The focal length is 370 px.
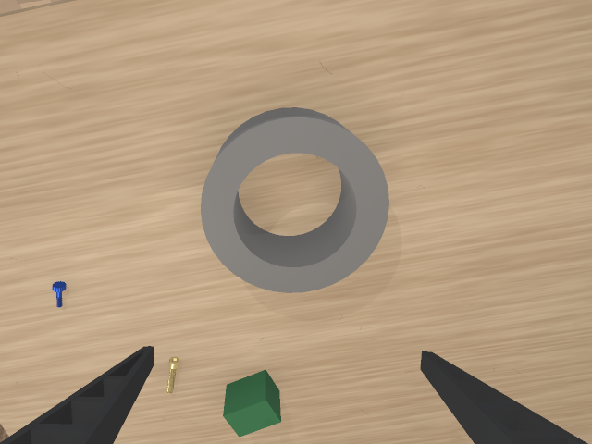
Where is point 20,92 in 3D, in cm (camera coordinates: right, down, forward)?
(-18.1, -8.5, 23.0)

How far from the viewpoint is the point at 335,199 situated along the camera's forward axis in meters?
0.279

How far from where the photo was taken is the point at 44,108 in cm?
23.5

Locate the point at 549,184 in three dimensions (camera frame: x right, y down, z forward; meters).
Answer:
(0.186, -0.028, 0.289)

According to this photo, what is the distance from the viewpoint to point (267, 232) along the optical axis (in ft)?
0.930

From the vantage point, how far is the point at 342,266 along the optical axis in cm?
24.7

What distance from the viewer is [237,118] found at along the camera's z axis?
0.250 meters

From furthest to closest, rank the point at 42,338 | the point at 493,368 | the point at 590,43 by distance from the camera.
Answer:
1. the point at 493,368
2. the point at 42,338
3. the point at 590,43

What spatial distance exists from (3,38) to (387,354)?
37.5 centimetres

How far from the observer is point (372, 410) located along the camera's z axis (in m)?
0.371

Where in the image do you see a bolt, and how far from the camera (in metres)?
(172, 374), 0.325 metres

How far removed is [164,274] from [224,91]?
15.0 cm

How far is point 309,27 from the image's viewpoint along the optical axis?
0.232 metres

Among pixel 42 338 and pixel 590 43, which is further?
pixel 42 338

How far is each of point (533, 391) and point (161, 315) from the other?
1.179 ft

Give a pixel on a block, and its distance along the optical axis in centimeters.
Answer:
(252, 403), 31.2 centimeters

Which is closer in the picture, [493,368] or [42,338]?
[42,338]

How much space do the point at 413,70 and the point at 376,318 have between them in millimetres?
198

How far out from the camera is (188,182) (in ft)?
0.866
